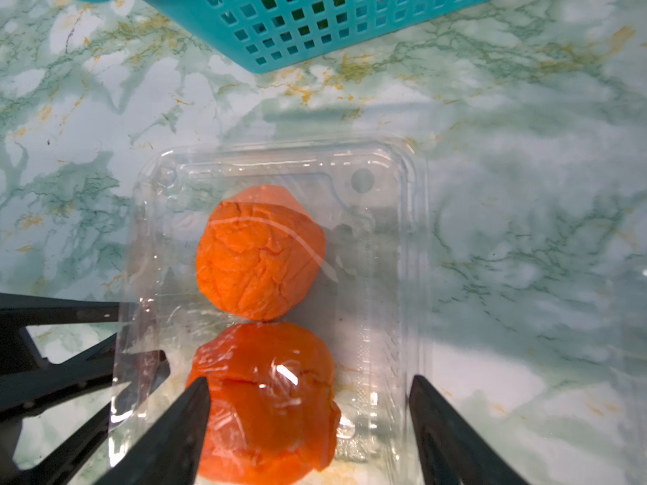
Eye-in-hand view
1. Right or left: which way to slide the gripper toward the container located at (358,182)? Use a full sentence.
To line up with the container located at (358,182), the gripper must shift right.
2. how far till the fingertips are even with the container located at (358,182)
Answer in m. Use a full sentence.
The forward offset of the container located at (358,182) from the gripper's fingertips along the gripper's pointing direction is 0.107 meters.
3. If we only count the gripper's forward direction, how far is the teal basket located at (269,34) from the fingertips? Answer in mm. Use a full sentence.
For the fingertips to be even with the teal basket located at (269,34), the arm must advance 122 millimeters.
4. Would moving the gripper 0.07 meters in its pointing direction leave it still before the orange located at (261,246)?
No.
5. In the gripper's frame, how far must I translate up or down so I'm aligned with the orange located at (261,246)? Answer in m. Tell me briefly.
You'd move 0.027 meters up.
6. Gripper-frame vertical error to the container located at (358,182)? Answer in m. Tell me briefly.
Move 0.039 meters up.
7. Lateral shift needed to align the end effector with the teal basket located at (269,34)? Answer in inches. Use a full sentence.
The lateral shift required before the jaws line up with the teal basket located at (269,34) is 0.8 inches to the left.
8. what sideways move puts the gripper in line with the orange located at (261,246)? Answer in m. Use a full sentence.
Laterally, the orange located at (261,246) lies away from the gripper tips by 0.019 meters to the left.
